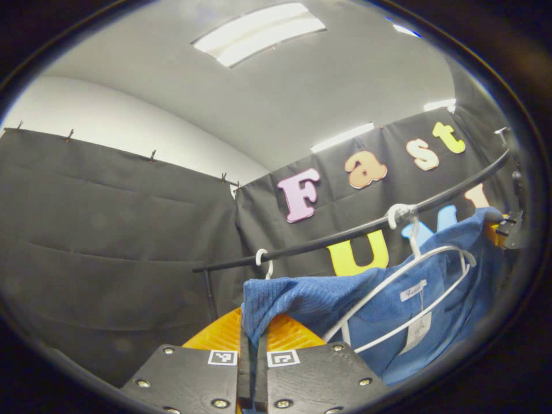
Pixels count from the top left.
- the blue jacket located at <299, 299> distance from viewpoint (centimetres): 11
- the blue jacket located at <299, 299> to the point at <192, 100> dist (centimetres): 250
- distance camera to the point at <240, 341> (centimetres): 8
- measured depth of the point at <198, 299> (centimetres): 77
- line length the point at <231, 219> to the point at <198, 299> (centimetres): 70
- the point at <231, 219> depth (centimetres): 131
